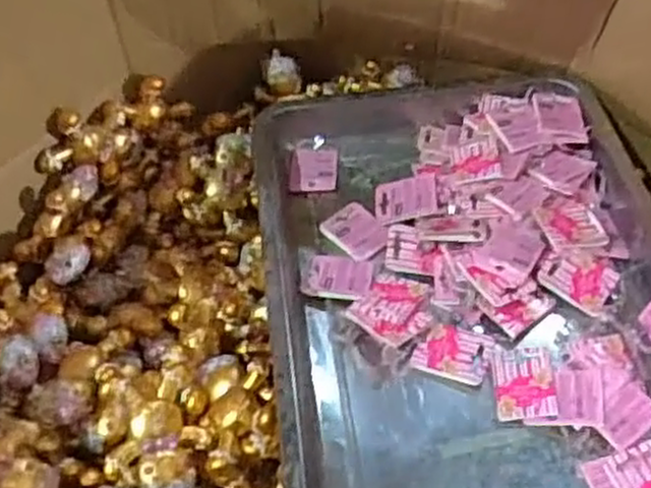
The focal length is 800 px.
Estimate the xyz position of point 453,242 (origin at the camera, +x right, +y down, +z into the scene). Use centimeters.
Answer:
(11.1, -0.1, 69.3)

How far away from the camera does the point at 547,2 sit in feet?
2.333

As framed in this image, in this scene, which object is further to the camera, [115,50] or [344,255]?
[115,50]

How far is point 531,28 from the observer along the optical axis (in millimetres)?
749

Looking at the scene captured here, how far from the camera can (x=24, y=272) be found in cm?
79.1

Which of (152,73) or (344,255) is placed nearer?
(344,255)

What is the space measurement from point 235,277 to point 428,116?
0.841 feet

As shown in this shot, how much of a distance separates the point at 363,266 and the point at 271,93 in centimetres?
28.2

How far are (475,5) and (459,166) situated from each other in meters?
0.151

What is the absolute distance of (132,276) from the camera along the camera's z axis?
31.12 inches

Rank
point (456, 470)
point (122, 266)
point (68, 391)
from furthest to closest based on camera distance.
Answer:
point (122, 266)
point (68, 391)
point (456, 470)

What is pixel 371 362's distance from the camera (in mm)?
634

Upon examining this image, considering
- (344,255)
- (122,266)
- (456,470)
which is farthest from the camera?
(122,266)

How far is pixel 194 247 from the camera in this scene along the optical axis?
87.3 cm

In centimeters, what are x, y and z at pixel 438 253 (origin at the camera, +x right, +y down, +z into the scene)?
(9.9, 0.8, 69.1)

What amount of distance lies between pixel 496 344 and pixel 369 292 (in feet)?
0.369

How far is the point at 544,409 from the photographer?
59.4 centimetres

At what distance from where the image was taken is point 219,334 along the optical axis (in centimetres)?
70.9

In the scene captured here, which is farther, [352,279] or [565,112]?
[565,112]

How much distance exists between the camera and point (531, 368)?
61.5 cm

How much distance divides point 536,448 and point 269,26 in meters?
0.493

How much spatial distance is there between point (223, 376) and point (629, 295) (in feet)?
1.152

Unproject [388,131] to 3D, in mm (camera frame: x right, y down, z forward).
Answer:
(64, -115, 817)
